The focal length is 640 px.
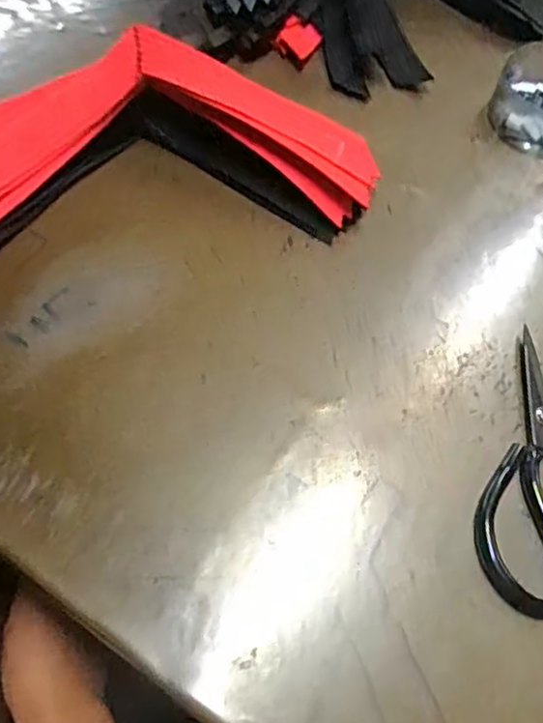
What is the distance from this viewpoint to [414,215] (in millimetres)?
514

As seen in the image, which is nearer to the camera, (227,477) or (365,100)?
(227,477)

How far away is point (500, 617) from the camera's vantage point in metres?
0.350

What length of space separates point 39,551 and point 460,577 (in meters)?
0.242

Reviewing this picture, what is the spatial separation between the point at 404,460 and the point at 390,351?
0.083 meters

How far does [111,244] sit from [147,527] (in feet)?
0.714

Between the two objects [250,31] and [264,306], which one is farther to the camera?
[250,31]

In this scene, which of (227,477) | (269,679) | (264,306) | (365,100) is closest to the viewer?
(269,679)

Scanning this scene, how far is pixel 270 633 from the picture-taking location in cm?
34.5

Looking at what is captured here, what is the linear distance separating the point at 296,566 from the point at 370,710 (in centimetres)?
8.5

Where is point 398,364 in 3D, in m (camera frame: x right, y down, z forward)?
(0.087, 0.004, 0.439)

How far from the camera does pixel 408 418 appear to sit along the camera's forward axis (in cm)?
41.6

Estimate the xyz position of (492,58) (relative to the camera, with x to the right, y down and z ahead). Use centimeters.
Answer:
(21.8, -29.5, 64.9)

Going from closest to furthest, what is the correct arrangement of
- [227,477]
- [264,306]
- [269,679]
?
[269,679]
[227,477]
[264,306]

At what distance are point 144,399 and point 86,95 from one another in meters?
0.228

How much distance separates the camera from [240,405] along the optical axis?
424 millimetres

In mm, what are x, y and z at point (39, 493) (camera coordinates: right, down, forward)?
(-139, 81, 387)

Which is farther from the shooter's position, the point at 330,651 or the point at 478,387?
the point at 478,387

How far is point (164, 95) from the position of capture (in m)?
0.500

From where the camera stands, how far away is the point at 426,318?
46.1 centimetres

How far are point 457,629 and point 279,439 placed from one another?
0.153 m

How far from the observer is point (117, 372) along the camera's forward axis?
1.417ft

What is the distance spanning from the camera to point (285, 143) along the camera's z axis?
1.589 ft
